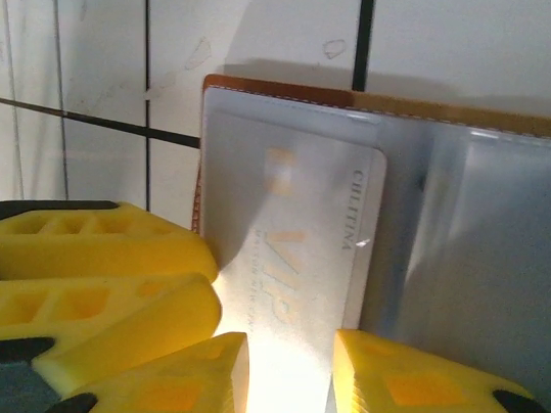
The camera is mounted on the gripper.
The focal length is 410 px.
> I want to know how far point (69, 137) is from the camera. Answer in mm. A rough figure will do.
around 230 millimetres
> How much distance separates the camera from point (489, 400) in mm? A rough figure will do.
around 60 millimetres
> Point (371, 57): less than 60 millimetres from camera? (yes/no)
no
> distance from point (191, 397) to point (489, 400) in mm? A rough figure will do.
around 46 millimetres
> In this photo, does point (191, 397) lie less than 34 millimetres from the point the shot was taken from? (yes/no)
no
